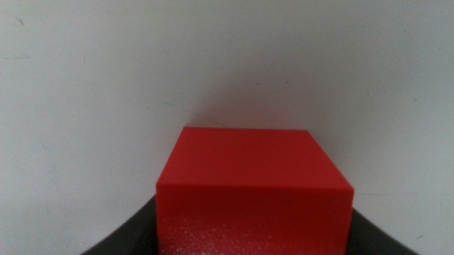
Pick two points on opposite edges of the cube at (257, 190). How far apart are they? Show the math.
Real span ≈ 5.0 cm
Edges: (157, 190), (352, 190)
Span in the image = 352 - 157 = 195 px
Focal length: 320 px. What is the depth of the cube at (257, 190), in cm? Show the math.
Depth = focal length · real span / span in the image = 320 · 5.0 / 195 = 8.2 cm
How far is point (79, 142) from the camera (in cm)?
12.4
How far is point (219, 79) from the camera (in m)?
0.12
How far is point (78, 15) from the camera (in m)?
0.11
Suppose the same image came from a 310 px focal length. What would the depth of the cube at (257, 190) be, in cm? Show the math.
Depth = focal length · real span / span in the image = 310 · 5.0 / 195 = 7.9 cm
